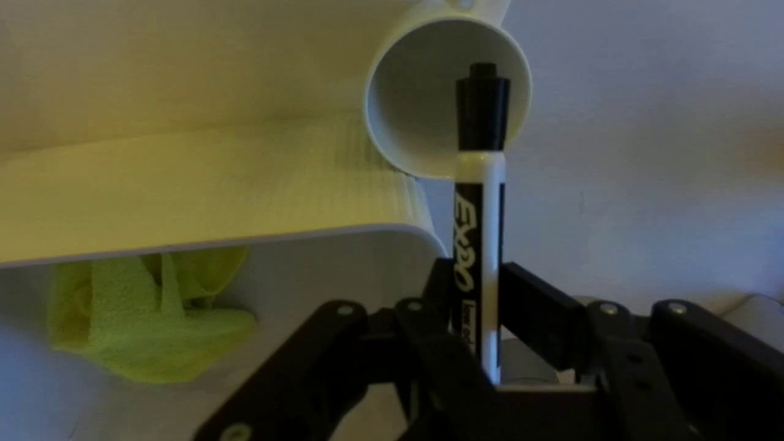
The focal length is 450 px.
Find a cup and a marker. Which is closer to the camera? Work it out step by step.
Cup: at (448, 35), depth ≈ 25.6 cm
Marker: at (482, 89), depth ≈ 13.8 cm
Comparison: 13.8 < 25.6
Closer: marker
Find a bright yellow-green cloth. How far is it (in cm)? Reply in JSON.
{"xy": [135, 319], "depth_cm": 32.6}
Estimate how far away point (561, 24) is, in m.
0.300
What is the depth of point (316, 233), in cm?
19.2
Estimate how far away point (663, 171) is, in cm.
36.5
